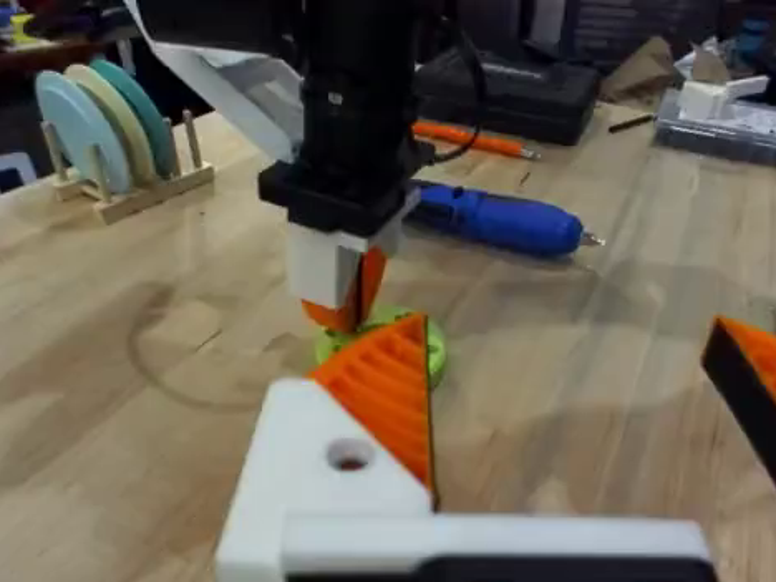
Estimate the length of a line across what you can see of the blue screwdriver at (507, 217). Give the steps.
True span ≈ 4.6 cm
Edges: (501, 247), (512, 197)
Span in pixels = √((512 − 501)² + (247 − 197)²) = 51 px
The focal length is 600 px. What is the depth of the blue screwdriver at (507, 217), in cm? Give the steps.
Distance = focal length × true span / span in pixels = 600 × 4.6 / 51 = 54.1 cm
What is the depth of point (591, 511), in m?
0.337
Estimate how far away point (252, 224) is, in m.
0.565
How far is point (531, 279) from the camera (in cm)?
52.2
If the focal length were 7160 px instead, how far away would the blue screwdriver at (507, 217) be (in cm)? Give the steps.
Distance = focal length × true span / span in pixels = 7160 × 4.6 / 51 = 645.8 cm
